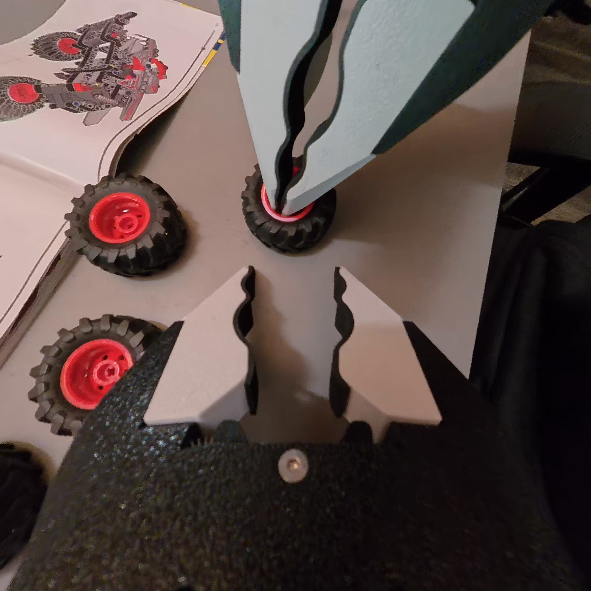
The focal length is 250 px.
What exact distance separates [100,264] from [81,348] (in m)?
0.044

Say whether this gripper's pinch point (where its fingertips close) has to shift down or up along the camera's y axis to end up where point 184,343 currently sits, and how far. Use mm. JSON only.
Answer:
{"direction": "down", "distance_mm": 31}

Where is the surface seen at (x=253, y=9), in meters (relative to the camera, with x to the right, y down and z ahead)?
(-0.013, -0.086, 0.075)

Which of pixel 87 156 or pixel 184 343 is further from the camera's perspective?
pixel 87 156

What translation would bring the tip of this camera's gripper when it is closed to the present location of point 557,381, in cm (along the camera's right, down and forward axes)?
(16.9, 7.0, 0.7)

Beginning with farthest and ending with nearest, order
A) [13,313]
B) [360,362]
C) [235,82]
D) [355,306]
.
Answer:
1. [235,82]
2. [13,313]
3. [355,306]
4. [360,362]

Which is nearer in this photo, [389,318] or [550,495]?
[389,318]

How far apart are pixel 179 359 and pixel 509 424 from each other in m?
0.204

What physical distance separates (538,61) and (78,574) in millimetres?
2090

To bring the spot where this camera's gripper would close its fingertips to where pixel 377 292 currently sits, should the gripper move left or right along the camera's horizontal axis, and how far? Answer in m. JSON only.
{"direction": "right", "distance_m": 0.052}

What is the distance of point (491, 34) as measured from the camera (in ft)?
0.202

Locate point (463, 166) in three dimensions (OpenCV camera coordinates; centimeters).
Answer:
(12.5, -9.6, 18.4)

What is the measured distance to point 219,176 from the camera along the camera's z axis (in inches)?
6.70

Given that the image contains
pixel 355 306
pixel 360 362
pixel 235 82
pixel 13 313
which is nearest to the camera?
pixel 360 362

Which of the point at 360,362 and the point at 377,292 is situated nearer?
the point at 360,362

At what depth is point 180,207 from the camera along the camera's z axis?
162 millimetres

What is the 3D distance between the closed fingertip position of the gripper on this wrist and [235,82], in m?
0.162

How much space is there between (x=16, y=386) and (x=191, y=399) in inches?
5.36

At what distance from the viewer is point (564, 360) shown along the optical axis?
16.2 centimetres

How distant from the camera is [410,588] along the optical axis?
0.037 metres

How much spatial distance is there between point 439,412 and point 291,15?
0.391ft

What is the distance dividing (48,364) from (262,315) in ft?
0.328

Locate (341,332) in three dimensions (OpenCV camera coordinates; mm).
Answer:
(20, 16, 110)

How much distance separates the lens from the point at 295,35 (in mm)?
76

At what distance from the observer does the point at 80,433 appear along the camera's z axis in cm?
6.0

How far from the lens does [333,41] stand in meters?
0.214

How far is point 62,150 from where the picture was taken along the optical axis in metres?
0.150
